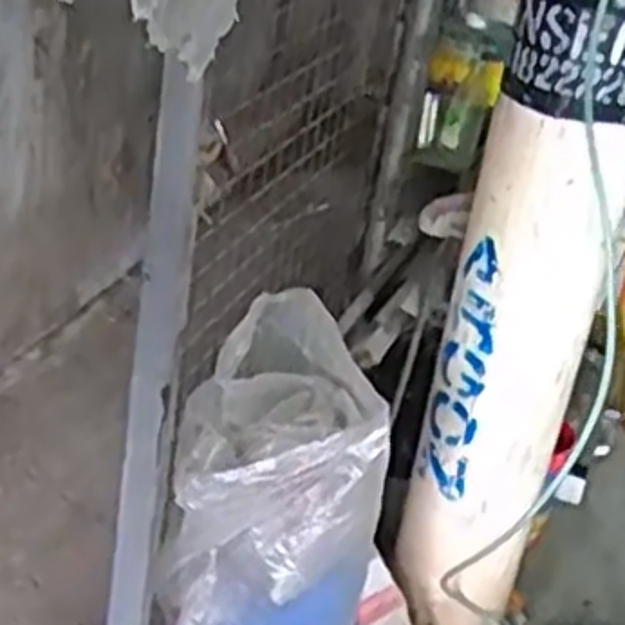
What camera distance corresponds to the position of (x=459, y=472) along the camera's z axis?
5.992 ft

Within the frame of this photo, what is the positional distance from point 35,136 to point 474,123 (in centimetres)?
124.0

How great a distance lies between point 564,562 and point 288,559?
1.030 metres

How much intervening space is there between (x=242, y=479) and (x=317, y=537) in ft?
0.537

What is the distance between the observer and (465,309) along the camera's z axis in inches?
67.80

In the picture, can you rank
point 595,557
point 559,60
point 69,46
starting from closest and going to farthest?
point 559,60 → point 595,557 → point 69,46

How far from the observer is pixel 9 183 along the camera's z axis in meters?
2.667

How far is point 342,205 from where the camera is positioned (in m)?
2.173

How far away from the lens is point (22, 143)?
8.816ft

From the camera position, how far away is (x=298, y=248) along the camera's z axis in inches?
77.95

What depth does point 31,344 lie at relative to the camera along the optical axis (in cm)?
290.4

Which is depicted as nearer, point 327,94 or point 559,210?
point 559,210

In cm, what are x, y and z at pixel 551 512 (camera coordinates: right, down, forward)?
(53.7, 44.9, 253.4)

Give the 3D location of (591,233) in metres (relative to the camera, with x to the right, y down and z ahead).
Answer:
(0.398, -0.112, 1.618)

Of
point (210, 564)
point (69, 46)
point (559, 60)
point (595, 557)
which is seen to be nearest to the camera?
point (559, 60)

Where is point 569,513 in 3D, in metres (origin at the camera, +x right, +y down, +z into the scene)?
(0.580, 0.455, 2.544)

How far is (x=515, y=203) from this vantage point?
1.622 metres

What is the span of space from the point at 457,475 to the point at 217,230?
0.587 metres

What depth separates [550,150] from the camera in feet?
5.138

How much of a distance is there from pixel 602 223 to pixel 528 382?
28.4 cm

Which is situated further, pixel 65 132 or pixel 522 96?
pixel 65 132

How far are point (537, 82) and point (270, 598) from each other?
804 mm

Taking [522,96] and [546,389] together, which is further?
[546,389]
